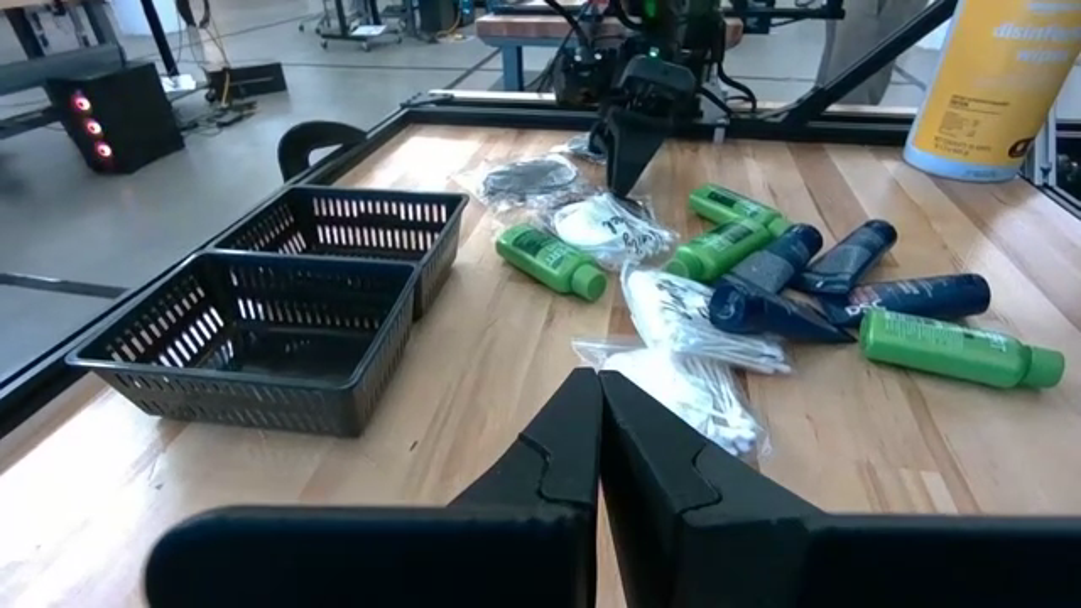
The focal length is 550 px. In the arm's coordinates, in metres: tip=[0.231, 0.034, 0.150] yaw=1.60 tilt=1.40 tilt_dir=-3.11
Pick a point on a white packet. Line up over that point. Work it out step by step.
White packet: pixel (688, 380)
Spot straight below the gripper: below the image
Error right in the image ≈ 0.069 m
Error up in the image ≈ 0.160 m
Image right, in the arm's axes = (cos(yaw), sin(yaw)) = (cos(1.60), sin(1.60)) = (-0.029, 1.000)
Image up, in the arm's axes = (-sin(yaw), cos(yaw)) = (-1.000, -0.029)
Move = error right * image right + error up * image up = 0.069 * (-0.029, 1.000) + 0.160 * (-1.000, -0.029) = (-0.162, 0.064) m
New position = tip + move = (0.231, 0.034) + (-0.162, 0.064) = (0.069, 0.098) m
Length of the move = sqrt((-0.162)^2 + 0.064^2) = 0.174 m
Lined up to begin with (within 0.02 m)? 0.174 >= 0.02, so no
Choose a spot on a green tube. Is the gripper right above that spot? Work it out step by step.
Green tube: pixel (936, 347)
Spot straight below the gripper: below the image
Error right in the image ≈ 0.226 m
Error up in the image ≈ 0.187 m
Image right, in the arm's axes = (cos(yaw), sin(yaw)) = (cos(1.60), sin(1.60)) = (-0.029, 1.000)
Image up, in the arm's axes = (-sin(yaw), cos(yaw)) = (-1.000, -0.029)
Move = error right * image right + error up * image up = 0.226 * (-0.029, 1.000) + 0.187 * (-1.000, -0.029) = (-0.194, 0.221) m
New position = tip + move = (0.231, 0.034) + (-0.194, 0.221) = (0.037, 0.255) m
Length of the move = sqrt((-0.194)^2 + 0.221^2) = 0.294 m
Lined up (within 0.02 m)? 0.294 >= 0.02, so no
